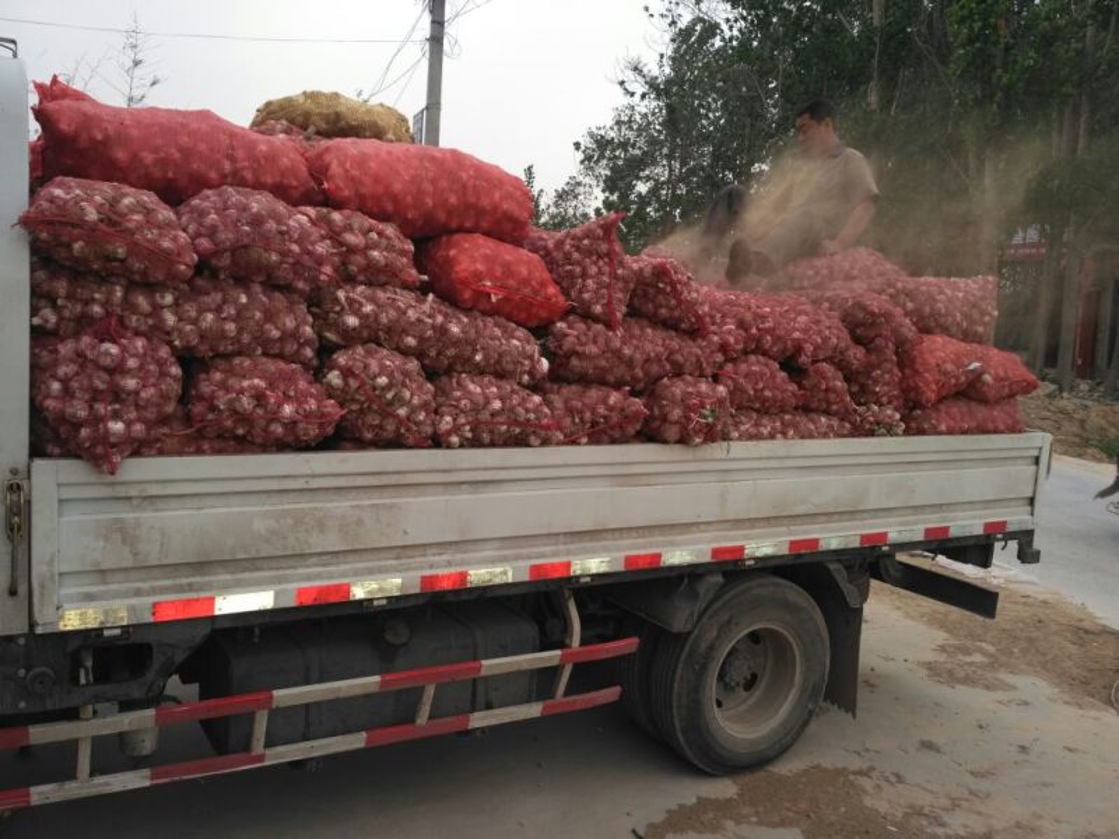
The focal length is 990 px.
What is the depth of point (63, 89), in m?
3.703
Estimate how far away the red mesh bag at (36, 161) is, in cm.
348.6
